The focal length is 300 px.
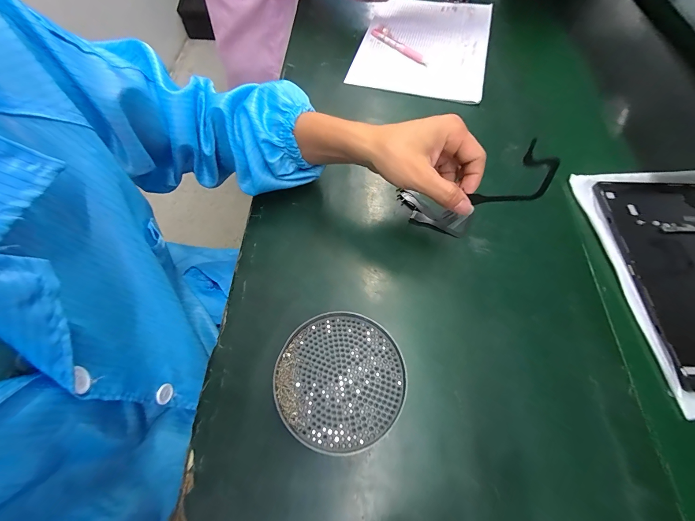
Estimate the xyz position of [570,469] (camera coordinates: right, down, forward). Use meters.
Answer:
(0.180, 0.169, 0.241)

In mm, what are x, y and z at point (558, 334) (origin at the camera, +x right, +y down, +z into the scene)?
(206, 72, 292)

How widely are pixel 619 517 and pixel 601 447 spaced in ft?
0.149

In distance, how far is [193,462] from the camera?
0.802 ft

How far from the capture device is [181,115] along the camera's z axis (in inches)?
11.12

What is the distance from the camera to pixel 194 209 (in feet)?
4.229

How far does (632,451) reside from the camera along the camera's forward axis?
0.819ft

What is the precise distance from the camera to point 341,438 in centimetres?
24.6

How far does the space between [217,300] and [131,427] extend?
0.170m

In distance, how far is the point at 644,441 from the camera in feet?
0.835

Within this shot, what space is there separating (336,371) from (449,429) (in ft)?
0.356

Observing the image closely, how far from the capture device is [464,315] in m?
0.299

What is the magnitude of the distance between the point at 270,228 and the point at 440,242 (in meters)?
0.197

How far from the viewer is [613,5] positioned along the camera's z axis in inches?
26.91

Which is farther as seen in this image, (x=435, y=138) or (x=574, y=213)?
(x=574, y=213)

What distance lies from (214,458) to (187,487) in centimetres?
2.6

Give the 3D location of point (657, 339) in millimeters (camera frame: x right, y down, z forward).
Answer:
(307, 78, 296)

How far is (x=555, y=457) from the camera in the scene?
0.800 feet

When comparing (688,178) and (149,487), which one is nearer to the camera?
(149,487)

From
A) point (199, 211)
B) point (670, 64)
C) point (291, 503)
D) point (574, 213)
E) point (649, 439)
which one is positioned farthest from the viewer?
point (199, 211)

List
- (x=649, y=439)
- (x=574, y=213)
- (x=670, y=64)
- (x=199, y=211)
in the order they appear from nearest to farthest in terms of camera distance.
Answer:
(x=649, y=439) → (x=574, y=213) → (x=670, y=64) → (x=199, y=211)

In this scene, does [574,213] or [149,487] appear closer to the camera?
[149,487]

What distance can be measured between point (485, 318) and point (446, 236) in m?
0.099
